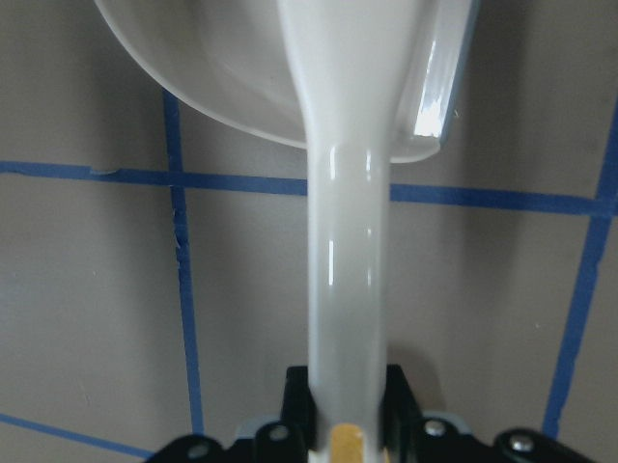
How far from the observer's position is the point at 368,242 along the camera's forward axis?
0.123 meters

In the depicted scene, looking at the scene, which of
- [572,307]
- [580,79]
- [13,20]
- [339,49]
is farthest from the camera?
[13,20]

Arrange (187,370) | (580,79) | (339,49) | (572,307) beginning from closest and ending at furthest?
(339,49) < (580,79) < (572,307) < (187,370)

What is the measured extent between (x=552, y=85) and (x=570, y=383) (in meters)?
0.169

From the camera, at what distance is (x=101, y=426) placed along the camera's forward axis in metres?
0.384

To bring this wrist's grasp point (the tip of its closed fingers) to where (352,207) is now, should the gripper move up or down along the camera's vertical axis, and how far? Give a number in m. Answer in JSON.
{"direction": "up", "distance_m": 0.066}

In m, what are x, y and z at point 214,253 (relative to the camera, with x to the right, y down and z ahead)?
(-0.066, 0.016, 0.294)

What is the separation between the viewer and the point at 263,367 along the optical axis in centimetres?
31.4

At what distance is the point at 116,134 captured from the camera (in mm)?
286

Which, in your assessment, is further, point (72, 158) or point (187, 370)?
point (187, 370)

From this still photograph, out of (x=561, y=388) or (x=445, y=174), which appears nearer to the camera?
(x=445, y=174)

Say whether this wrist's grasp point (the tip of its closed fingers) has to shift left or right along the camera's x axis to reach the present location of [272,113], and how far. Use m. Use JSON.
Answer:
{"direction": "left", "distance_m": 0.033}

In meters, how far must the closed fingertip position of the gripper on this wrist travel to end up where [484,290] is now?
0.130

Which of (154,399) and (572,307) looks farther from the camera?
(154,399)

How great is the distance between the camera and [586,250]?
0.232 meters

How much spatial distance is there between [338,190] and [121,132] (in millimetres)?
214

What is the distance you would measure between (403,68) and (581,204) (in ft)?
0.505

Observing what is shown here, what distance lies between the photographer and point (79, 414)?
387mm

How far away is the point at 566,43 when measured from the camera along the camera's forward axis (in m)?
0.206

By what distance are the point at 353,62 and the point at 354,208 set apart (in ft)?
0.127

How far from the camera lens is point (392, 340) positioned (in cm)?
28.0

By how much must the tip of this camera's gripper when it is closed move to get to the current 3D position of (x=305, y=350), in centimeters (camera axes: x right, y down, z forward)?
(-1.7, 2.2, 14.0)

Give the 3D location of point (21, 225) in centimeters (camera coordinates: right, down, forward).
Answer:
(-21.9, -0.2, 33.3)

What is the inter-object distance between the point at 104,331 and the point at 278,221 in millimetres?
179

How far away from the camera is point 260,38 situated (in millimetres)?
235

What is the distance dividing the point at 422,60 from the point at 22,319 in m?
0.365

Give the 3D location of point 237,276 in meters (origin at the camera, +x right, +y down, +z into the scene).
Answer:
(-0.051, 0.032, 0.295)
